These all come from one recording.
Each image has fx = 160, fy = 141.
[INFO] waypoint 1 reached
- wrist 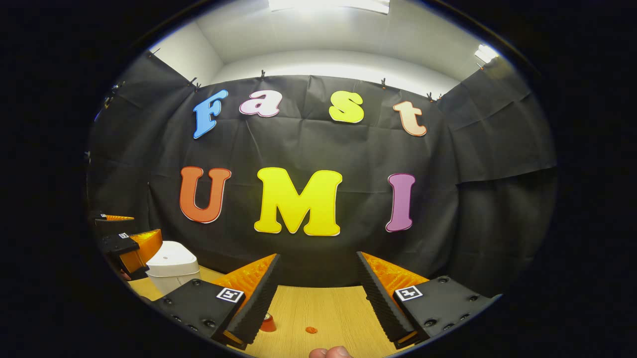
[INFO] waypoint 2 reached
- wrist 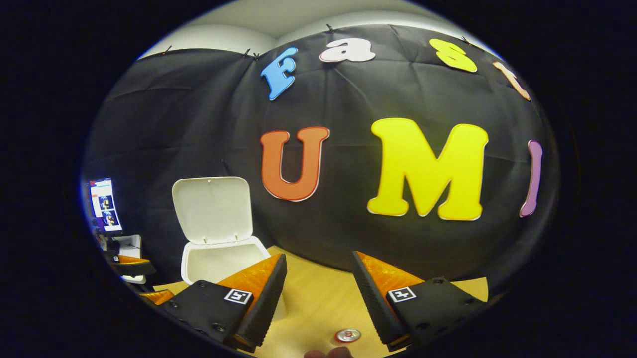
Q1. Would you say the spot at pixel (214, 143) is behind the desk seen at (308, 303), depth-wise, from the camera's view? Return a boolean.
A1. True

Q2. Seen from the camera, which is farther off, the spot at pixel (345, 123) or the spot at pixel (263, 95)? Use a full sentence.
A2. Of the two, the spot at pixel (345, 123) and the spot at pixel (263, 95), the farther is the spot at pixel (263, 95).

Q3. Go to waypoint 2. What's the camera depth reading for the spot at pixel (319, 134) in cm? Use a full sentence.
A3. Along the camera's viewing axis, the spot at pixel (319, 134) is 51.6 centimetres out.

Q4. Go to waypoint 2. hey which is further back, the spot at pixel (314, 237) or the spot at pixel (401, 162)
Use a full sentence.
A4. Between the spot at pixel (314, 237) and the spot at pixel (401, 162), the one lying at greater depth is the spot at pixel (314, 237).

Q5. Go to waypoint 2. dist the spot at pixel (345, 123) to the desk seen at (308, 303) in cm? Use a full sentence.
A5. The actual distance between the spot at pixel (345, 123) and the desk seen at (308, 303) is close to 69.6 centimetres.

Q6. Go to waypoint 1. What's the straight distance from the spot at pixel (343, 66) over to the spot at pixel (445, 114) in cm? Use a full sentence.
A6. From the spot at pixel (343, 66) to the spot at pixel (445, 114) it is 86.4 centimetres.

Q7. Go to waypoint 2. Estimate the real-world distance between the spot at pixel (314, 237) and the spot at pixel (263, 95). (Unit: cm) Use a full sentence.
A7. The estimated distance from the spot at pixel (263, 95) to the spot at pixel (314, 237) is 78.1 centimetres.

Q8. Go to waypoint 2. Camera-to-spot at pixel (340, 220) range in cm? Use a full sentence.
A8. From the lens, the spot at pixel (340, 220) is about 50.6 centimetres away.

